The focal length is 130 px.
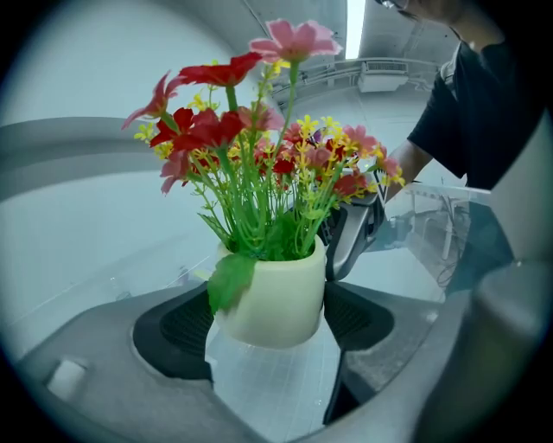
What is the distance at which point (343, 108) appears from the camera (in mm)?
2104

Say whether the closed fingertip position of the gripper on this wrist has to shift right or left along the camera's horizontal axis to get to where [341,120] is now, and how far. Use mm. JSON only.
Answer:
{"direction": "right", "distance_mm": 1450}

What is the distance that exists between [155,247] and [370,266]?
0.88 metres

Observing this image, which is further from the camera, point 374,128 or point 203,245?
point 374,128

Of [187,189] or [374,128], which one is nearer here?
[187,189]

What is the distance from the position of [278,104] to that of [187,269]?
135.04 inches

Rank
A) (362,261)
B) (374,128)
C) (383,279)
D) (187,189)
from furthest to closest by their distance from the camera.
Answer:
(374,128) → (187,189) → (362,261) → (383,279)

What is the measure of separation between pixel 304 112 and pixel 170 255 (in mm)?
3387

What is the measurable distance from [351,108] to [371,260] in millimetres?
3241

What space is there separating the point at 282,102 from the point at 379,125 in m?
2.18

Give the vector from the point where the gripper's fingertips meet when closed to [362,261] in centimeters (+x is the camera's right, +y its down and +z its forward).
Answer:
(34.7, 12.0, 33.7)

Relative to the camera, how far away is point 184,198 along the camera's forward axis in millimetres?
626

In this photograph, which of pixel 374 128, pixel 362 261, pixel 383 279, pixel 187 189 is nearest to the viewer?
pixel 383 279

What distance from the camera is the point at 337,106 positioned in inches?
84.07

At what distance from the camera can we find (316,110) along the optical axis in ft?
7.59

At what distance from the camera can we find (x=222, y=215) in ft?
2.83

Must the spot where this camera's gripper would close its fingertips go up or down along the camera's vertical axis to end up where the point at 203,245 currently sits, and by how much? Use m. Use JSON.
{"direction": "down", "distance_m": 0.105}

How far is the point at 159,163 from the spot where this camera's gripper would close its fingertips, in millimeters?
768

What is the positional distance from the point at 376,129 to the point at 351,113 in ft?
2.04

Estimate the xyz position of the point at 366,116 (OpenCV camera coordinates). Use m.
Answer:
(1.978, -2.151, 1.982)

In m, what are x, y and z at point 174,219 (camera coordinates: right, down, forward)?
(-0.491, 0.006, 0.559)

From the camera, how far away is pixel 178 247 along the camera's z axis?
558 mm

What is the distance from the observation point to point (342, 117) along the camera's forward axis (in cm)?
217.9

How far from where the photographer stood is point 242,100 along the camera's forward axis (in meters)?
1.02

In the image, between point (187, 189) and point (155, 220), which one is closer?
point (155, 220)

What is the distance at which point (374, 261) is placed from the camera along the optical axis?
0.42 metres

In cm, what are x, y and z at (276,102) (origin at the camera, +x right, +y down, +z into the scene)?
(8.5, -254.5, 232.1)
